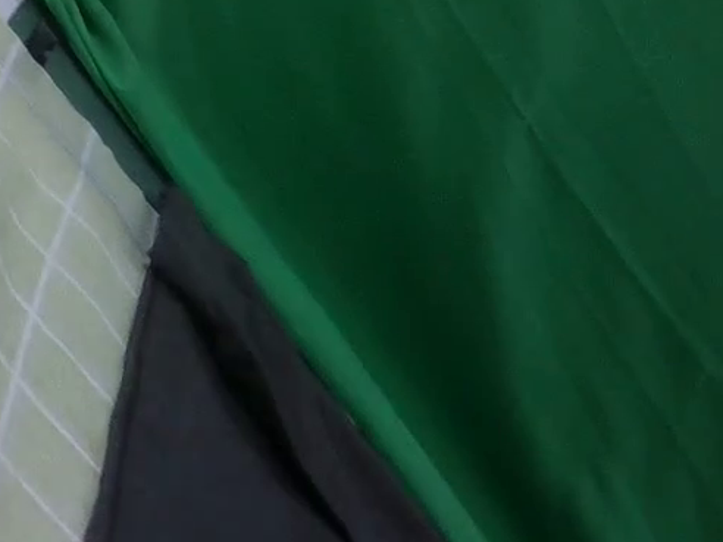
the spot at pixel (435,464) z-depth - 73 cm.
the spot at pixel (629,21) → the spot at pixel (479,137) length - 9 cm.
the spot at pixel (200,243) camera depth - 59 cm.
